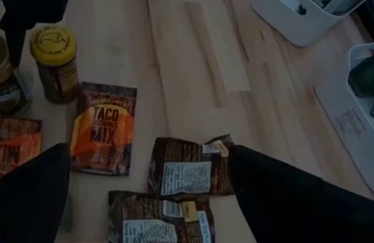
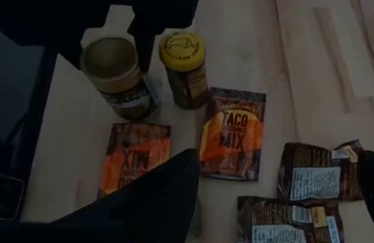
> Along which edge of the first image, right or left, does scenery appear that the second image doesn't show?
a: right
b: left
a
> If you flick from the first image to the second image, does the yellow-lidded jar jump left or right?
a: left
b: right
b
